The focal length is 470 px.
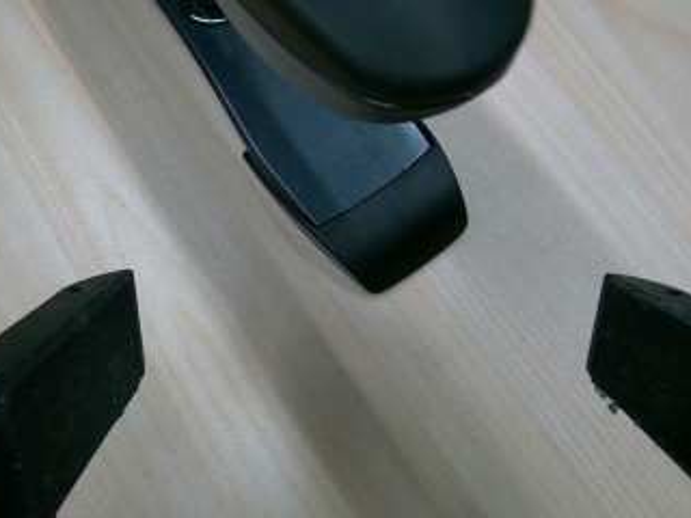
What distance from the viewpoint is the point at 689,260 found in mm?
150

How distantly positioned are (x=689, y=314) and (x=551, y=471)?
0.087 meters

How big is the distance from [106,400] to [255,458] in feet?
0.250

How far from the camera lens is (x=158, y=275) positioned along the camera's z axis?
0.150 m

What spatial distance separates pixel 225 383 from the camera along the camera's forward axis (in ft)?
0.475

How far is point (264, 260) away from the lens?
0.151m

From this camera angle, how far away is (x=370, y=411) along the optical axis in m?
0.143

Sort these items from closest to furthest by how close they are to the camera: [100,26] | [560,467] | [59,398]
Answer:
[59,398] < [560,467] < [100,26]

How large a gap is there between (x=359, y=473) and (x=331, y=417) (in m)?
0.018

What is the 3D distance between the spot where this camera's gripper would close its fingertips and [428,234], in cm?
3.8

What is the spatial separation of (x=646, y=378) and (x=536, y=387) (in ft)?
0.224

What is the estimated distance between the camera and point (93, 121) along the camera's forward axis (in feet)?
0.522

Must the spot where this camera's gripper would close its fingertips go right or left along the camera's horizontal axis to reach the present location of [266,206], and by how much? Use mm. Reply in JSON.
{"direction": "left", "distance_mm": 29}

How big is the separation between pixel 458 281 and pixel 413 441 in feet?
0.166

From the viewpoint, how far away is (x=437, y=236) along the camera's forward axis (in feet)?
0.469

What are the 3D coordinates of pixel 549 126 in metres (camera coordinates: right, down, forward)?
(0.067, -0.044, 0.158)

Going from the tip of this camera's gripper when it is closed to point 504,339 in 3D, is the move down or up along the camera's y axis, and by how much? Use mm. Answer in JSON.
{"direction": "down", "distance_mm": 18}

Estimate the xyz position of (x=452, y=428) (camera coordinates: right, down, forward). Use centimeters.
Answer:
(3.2, 5.1, 14.2)

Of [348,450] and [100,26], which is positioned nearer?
[348,450]

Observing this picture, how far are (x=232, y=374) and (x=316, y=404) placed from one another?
0.028 metres

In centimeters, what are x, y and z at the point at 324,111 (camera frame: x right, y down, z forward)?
(-0.6, -4.4, 14.0)

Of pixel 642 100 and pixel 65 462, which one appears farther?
pixel 642 100

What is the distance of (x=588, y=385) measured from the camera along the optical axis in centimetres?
14.4

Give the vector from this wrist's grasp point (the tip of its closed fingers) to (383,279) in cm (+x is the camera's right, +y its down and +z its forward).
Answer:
(0.8, 0.0, 3.0)

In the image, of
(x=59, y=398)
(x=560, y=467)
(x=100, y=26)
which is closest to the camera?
(x=59, y=398)

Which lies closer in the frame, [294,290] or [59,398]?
[59,398]

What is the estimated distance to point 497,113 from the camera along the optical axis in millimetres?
158
